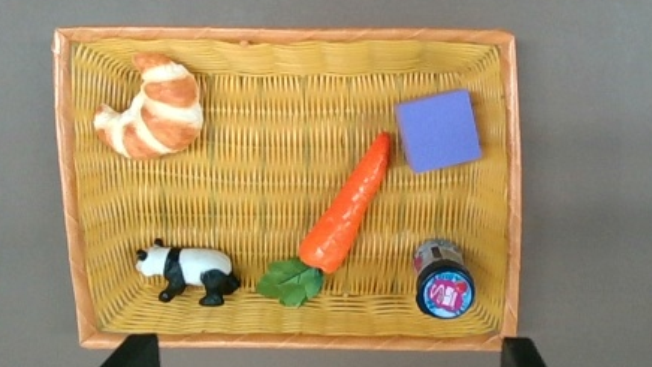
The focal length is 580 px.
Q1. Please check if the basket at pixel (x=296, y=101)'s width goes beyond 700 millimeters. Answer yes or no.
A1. no

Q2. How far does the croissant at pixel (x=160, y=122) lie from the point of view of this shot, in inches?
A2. about 19.8 inches

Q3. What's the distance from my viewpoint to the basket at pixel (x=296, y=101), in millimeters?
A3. about 552 millimeters

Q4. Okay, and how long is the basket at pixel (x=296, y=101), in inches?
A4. about 15.5 inches

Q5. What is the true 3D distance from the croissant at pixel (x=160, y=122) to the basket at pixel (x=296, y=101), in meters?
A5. about 0.125 meters

